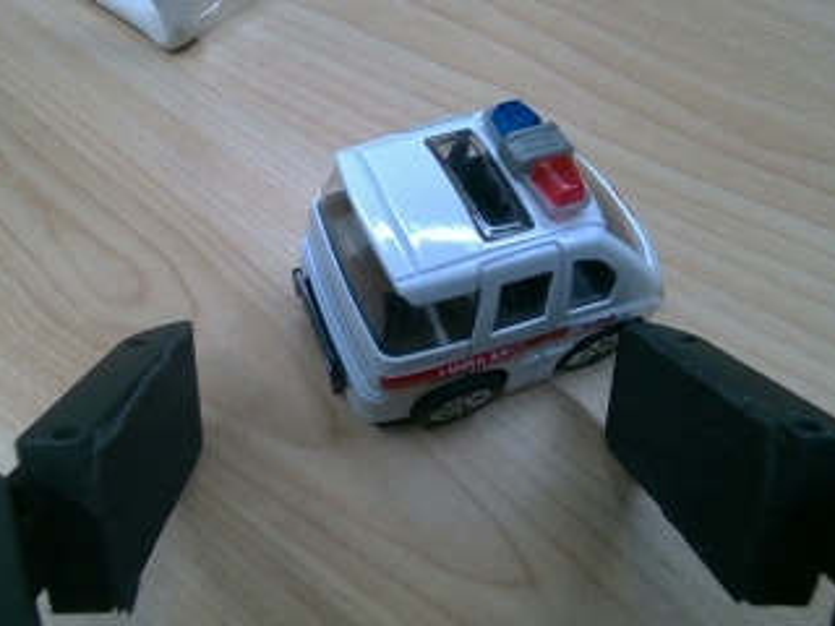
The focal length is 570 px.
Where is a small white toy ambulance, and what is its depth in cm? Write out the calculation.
Pixel: (478, 296)
Opposite edges: (308, 320), (619, 199)
Apparent span = √((619 − 308)² + (320 − 199)²) = 334 px
Real span ≈ 5.0 cm
Depth = focal length × real span / apparent span = 570 × 5.0 / 334 = 8.5 cm
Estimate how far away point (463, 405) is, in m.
0.100
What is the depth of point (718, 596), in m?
0.092
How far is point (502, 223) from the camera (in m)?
0.074
